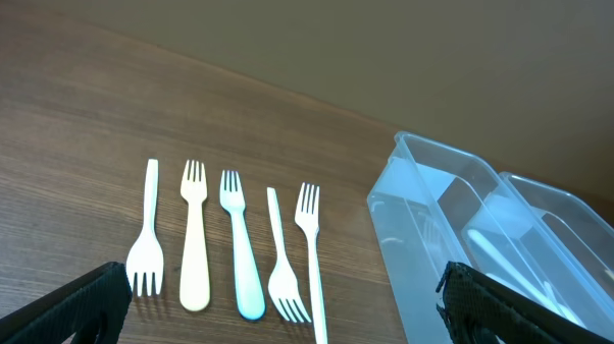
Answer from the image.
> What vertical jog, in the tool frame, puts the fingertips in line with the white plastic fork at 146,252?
Down: 10.6 cm.
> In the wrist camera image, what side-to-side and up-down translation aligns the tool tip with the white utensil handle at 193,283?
Left: 7.3 cm; down: 12.4 cm.
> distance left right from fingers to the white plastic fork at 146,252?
Left: 11.1 cm.
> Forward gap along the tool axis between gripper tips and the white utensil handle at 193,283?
Around 11.6 cm.
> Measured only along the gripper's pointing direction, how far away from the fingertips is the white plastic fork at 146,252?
Around 13.0 cm.
